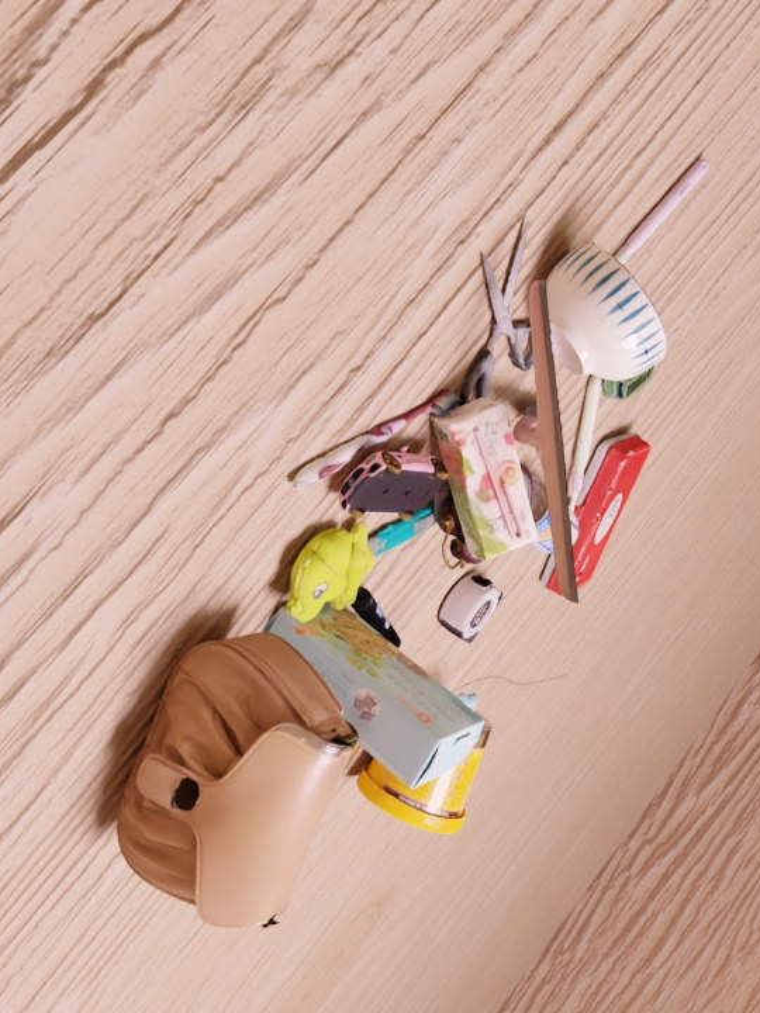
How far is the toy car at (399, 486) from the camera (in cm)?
100.0
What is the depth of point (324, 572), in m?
0.987
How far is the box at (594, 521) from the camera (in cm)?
145.2
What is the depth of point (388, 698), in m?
0.981
